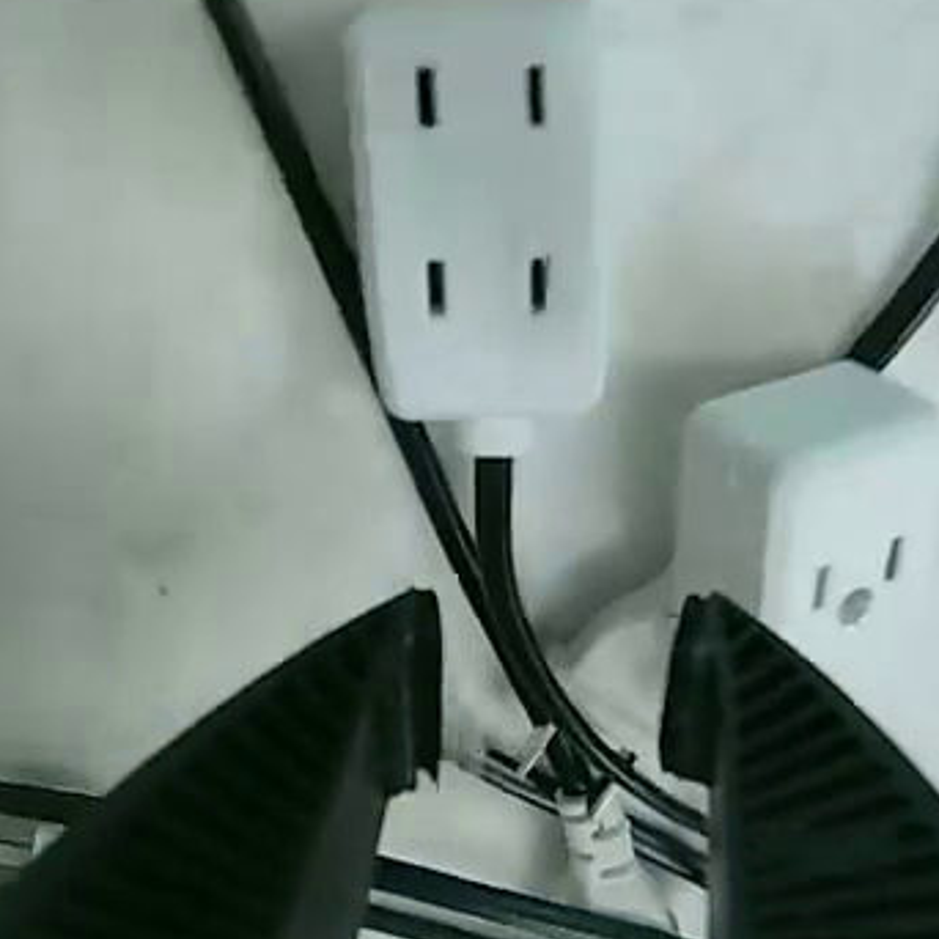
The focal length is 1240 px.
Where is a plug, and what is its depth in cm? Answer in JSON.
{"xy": [487, 292], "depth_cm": 15.0}
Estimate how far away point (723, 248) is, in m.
0.17
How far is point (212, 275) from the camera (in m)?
0.17
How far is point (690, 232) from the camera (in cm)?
16.8
